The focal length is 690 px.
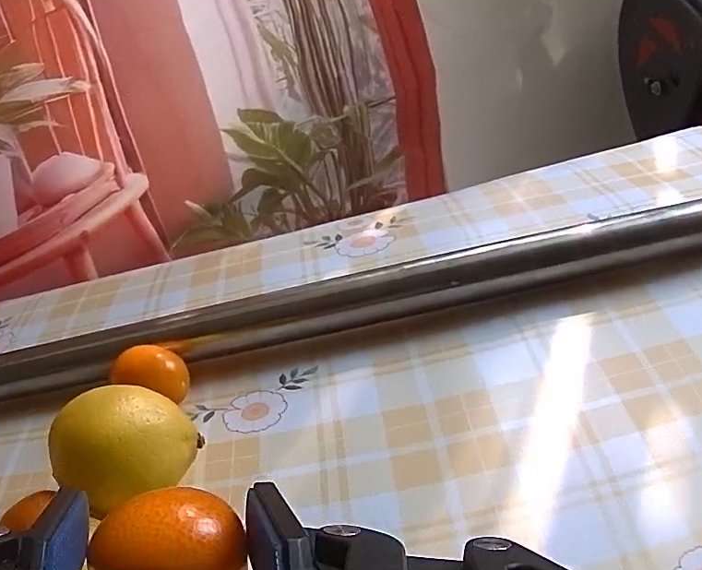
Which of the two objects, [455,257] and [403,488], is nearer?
[403,488]

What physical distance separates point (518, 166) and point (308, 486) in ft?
4.36

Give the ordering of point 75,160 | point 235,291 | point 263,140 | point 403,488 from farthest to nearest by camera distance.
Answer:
point 263,140
point 75,160
point 235,291
point 403,488

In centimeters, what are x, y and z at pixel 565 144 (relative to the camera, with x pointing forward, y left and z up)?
(148.5, -49.6, 31.4)

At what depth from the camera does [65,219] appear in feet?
2.38

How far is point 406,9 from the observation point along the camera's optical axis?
3.175 feet

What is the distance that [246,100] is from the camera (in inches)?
33.60

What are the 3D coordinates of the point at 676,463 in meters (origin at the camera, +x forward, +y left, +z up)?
(0.249, -0.135, -0.066)

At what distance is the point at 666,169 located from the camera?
46.9 centimetres

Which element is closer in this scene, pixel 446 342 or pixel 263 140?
pixel 446 342

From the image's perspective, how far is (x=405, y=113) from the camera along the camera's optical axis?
1.02 meters

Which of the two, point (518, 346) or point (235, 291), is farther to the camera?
point (235, 291)

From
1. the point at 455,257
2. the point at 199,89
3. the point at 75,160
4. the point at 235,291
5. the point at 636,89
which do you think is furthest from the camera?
the point at 636,89

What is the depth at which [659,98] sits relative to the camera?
46.59 inches

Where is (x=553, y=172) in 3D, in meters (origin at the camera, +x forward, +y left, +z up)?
(0.500, -0.156, 0.084)

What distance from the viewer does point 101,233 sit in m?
0.76

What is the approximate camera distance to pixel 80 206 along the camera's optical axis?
2.414ft

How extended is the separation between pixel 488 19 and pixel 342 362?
3.940ft

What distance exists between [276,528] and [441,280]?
255 millimetres

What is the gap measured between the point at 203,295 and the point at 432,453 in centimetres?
21.0

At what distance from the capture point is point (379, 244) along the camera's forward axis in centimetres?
45.0

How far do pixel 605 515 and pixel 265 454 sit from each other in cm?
15.0

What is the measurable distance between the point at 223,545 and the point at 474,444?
18.2 centimetres
